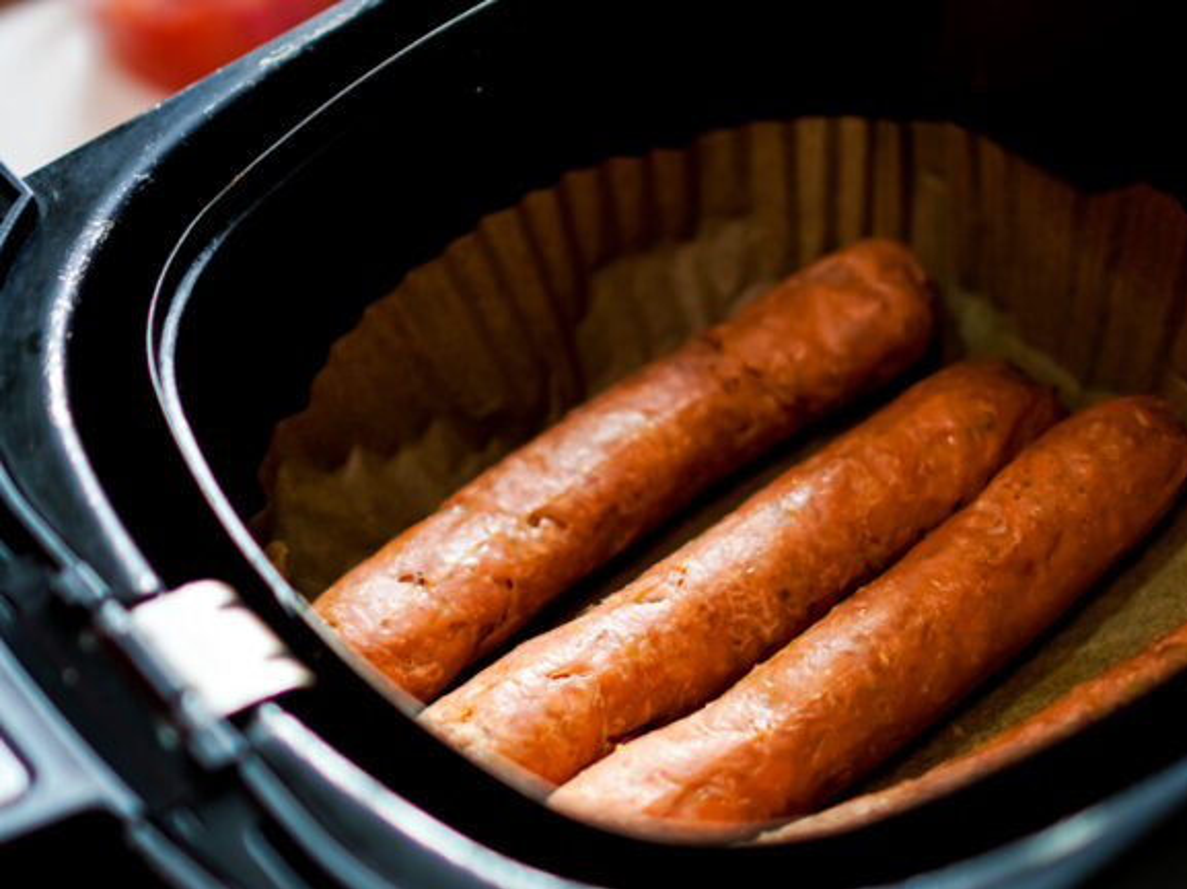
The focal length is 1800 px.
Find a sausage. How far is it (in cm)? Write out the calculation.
Pixel: (902, 638)
Edge pixels: (612, 824), (1185, 435)
Apparent size = sqrt((1185 - 612)**2 + (824 - 435)**2) = 693 px
Physical size ~ 11.6 cm
Depth = focal length * physical size / apparent size = 1800 * 11.6 / 693 = 30.1 cm
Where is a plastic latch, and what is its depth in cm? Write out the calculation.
Pixel: (219, 647)
Edge pixels: (145, 601), (289, 690)
Apparent size = sqrt((289 - 145)**2 + (690 - 601)**2) = 169 px
Physical size ~ 2.2 cm
Depth = focal length * physical size / apparent size = 1800 * 2.2 / 169 = 23.4 cm
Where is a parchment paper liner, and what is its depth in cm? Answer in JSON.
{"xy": [782, 217], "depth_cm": 36.0}
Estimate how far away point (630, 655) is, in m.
0.303
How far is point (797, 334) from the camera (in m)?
0.345
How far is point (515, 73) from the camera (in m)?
0.303
